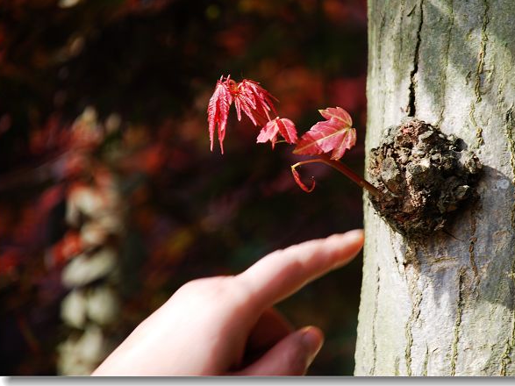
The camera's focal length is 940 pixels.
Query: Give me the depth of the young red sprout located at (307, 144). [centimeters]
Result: It's about 48.4 cm away.
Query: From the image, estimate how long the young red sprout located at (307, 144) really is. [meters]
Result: It comes to about 0.102 m.
